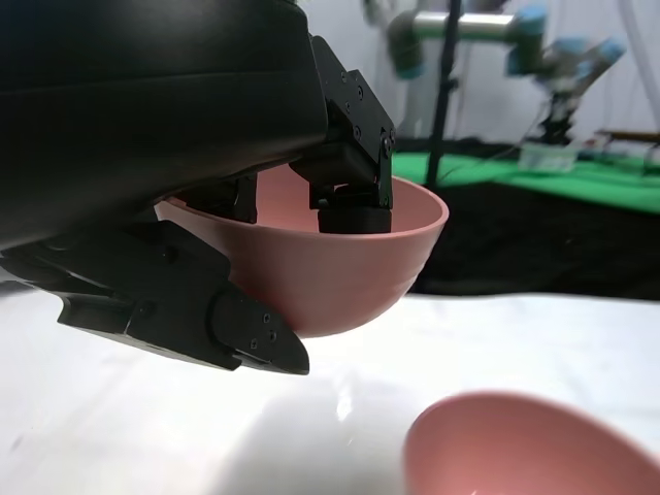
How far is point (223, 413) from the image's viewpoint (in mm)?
257

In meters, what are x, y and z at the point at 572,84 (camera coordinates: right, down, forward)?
(0.640, -0.442, 1.093)

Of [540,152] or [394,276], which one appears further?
[540,152]

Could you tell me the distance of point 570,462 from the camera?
20.3 cm

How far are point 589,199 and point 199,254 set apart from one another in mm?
835

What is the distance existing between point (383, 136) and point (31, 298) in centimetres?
37.1

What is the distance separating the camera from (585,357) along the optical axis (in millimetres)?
374

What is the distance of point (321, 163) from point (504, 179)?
0.742 m

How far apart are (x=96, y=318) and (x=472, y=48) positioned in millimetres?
2017

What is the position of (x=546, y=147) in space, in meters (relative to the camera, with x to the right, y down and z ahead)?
(0.465, -0.220, 0.898)

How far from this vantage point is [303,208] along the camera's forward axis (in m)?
0.232

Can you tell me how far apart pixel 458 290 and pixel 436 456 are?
0.628 metres

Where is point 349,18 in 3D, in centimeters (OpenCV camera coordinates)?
(5.6, -96.7, 171.0)

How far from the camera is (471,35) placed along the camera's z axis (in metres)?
1.150

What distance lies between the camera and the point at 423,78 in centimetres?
185.9

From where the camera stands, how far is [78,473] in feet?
0.674

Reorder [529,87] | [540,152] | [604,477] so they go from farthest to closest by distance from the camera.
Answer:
[529,87] > [540,152] > [604,477]

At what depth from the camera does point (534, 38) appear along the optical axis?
1060mm

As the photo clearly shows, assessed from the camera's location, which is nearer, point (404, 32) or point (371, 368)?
point (371, 368)

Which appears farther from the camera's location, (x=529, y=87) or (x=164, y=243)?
(x=529, y=87)

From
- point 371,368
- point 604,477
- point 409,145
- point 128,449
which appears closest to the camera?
point 604,477

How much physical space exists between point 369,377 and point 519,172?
67.5cm

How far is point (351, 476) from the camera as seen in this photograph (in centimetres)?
23.4
